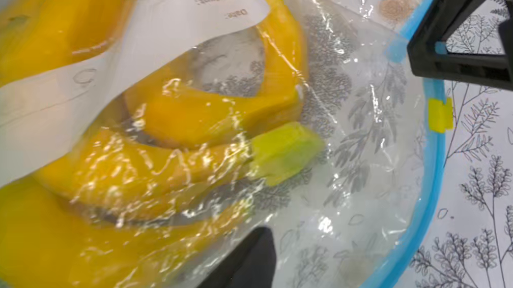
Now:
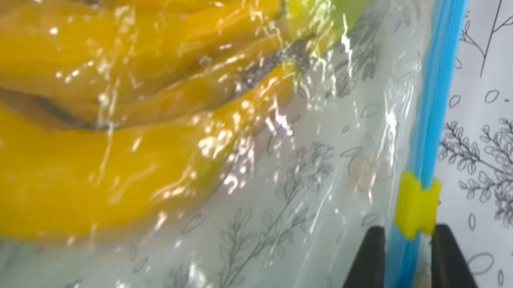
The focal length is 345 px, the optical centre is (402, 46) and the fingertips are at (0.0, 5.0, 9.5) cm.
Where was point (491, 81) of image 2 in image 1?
[443, 200]
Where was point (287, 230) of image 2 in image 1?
out of view
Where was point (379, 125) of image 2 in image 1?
[364, 233]
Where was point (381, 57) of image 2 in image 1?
[368, 173]
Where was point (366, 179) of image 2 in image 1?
[354, 277]
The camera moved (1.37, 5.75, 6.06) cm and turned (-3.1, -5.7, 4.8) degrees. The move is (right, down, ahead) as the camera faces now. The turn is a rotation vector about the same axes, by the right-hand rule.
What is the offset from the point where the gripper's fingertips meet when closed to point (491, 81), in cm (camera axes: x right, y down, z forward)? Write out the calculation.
Match in image 1: (443, 200)
Lens distortion: small, but non-square pixels can throw off triangulation
Estimated depth ≈ 14.3 cm
Right of the camera ≈ 3.7 cm
Down from the camera ≈ 1.3 cm
From the fingertips = (right, down, depth) - fingertips = (3.7, 1.3, 14.3) - (0.0, 5.0, 9.5) = (3.7, -3.7, 4.8) cm
Between the fingers? no
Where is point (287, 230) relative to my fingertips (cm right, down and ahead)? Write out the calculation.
Match in image 1: out of view, so can't triangulate
Estimated depth ≈ 11.5 cm
Right of the camera ≈ -3.9 cm
Down from the camera ≈ 5.8 cm
From the fingertips = (right, down, depth) - fingertips = (-3.9, 5.8, 11.5) - (0.0, 5.0, 9.5) = (-3.9, 0.8, 2.0) cm
Between the fingers? maybe
